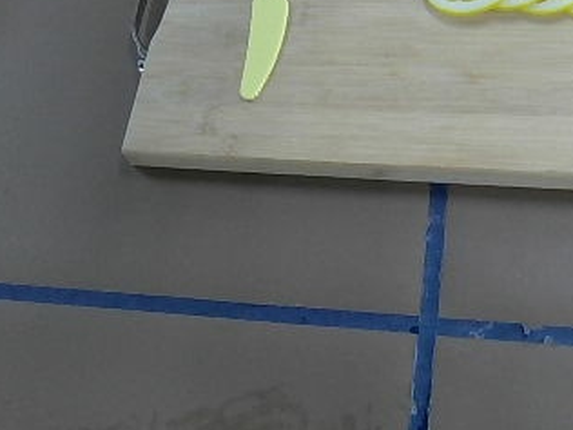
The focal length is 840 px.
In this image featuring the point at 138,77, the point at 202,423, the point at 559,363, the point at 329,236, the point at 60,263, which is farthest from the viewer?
the point at 138,77

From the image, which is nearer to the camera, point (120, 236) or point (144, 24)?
point (120, 236)

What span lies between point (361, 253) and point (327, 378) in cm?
7.3

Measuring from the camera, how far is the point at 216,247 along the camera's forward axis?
0.482 metres

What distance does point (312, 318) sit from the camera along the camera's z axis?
1.480 ft

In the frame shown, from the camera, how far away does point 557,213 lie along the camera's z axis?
446 mm

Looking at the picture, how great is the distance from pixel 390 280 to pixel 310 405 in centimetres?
8.0

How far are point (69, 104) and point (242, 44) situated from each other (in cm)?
12.0

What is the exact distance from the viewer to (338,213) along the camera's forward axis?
1.558 feet

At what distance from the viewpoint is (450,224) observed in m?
0.457

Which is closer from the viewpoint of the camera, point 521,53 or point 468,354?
point 468,354

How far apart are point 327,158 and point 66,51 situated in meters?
0.208

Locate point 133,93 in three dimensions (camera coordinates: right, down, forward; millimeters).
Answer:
(-96, -76, 542)

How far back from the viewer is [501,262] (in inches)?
17.38

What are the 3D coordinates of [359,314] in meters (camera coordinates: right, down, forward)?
(0.039, 0.054, 0.446)

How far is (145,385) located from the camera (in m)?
0.455

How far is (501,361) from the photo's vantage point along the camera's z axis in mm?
418

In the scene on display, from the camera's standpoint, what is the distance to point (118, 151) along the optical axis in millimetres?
526

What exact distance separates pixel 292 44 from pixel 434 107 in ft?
0.319

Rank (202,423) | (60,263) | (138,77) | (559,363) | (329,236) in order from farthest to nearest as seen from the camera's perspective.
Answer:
1. (138,77)
2. (60,263)
3. (329,236)
4. (202,423)
5. (559,363)

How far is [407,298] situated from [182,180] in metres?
0.156

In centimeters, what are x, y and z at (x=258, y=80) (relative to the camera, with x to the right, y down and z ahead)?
(-1.6, -7.9, 50.2)

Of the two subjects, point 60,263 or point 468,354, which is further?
point 60,263
